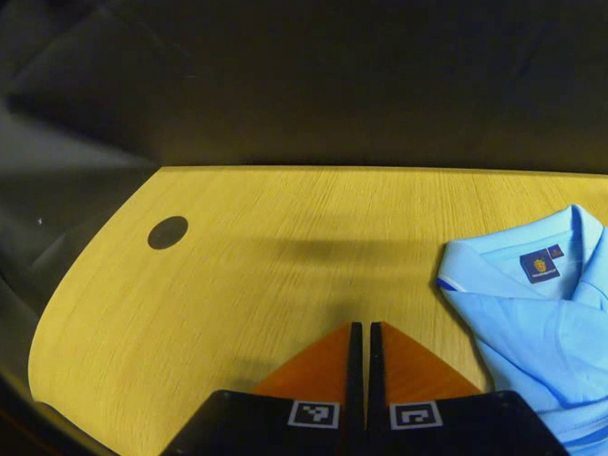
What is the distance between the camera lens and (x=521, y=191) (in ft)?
0.743

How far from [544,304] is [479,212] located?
0.390 feet

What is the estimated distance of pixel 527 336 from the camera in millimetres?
127

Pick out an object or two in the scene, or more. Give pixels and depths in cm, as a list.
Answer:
- yellow wood-grain table (242, 289): 22.3 cm

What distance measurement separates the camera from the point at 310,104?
0.233 meters

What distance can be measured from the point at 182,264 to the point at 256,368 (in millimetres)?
134

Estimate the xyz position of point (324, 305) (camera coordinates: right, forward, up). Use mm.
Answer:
(13, 198, -62)

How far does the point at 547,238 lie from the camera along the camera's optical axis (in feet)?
0.577

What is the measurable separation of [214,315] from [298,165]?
7.94 inches

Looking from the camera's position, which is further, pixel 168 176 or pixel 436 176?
pixel 168 176

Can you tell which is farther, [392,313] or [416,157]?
[416,157]

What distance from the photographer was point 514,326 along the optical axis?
0.134 m

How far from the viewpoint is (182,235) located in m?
0.289

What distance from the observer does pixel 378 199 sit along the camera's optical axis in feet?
0.868

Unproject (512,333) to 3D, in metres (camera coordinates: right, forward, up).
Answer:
(0.119, 0.133, -0.078)

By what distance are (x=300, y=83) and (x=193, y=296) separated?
21.8cm

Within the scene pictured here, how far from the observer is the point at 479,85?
0.555ft

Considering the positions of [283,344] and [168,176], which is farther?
[168,176]
